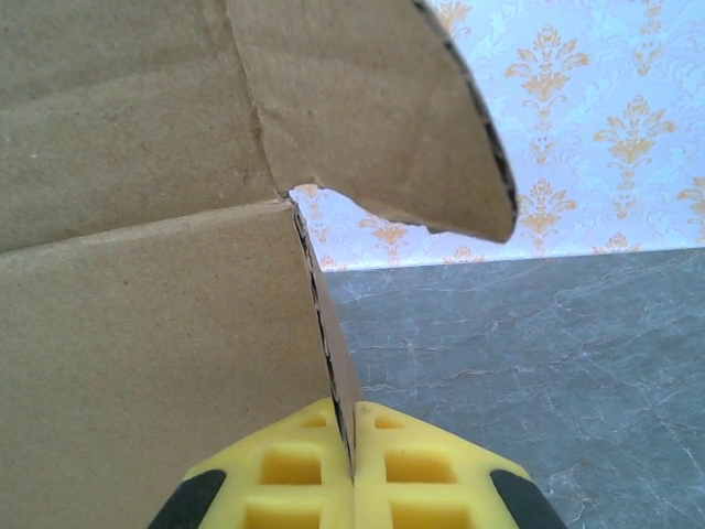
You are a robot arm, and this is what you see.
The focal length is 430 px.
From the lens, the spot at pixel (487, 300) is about 36.1 cm away.
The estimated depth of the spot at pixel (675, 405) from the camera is 25.2 cm.
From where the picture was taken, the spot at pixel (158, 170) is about 8.2 cm away.
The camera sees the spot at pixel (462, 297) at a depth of 37.0 cm.
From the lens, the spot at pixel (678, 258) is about 35.8 cm away.
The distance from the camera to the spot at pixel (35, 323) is 9.5 cm.
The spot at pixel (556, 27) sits 31.8 cm from the camera.
